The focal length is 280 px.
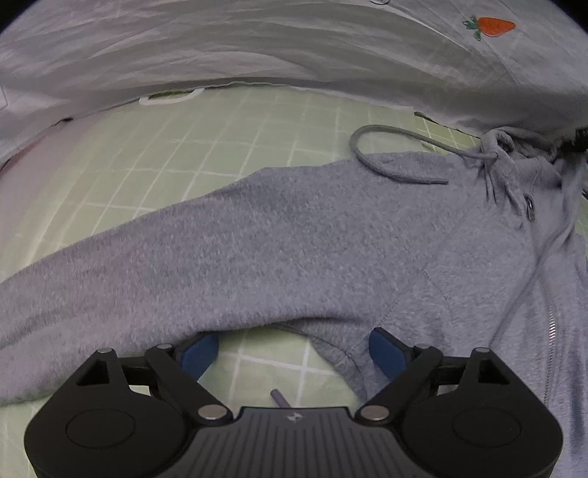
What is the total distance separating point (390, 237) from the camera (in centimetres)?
18.3

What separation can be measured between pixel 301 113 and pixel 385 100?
0.114 metres

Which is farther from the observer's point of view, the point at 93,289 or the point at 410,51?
the point at 410,51

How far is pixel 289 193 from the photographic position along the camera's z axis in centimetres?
19.7

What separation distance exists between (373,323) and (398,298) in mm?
23

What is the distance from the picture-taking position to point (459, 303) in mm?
155

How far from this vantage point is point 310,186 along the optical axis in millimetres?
202

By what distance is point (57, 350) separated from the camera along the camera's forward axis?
128 mm

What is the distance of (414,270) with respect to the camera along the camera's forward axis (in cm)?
17.0

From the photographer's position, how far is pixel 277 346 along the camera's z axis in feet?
0.501

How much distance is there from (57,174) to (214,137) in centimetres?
19.9

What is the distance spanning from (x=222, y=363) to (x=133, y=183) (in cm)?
17.3

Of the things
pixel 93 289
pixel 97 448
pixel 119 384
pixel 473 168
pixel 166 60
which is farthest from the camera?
pixel 166 60

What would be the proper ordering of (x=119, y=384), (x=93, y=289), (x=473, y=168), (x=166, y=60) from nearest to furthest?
(x=119, y=384) → (x=93, y=289) → (x=473, y=168) → (x=166, y=60)

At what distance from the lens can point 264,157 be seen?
0.729 feet

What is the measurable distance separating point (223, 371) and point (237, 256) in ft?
0.231

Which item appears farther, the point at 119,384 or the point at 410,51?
the point at 410,51

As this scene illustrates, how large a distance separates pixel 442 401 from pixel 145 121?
349 mm

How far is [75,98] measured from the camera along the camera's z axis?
28.2 cm

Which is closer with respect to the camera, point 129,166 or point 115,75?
point 129,166

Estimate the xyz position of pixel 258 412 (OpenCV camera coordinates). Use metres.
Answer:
(-0.007, 0.035, 0.062)

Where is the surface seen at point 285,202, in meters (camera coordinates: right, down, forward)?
(-0.003, -0.046, 0.195)

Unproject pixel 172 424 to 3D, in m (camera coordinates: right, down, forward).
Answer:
(-0.027, 0.036, 0.054)
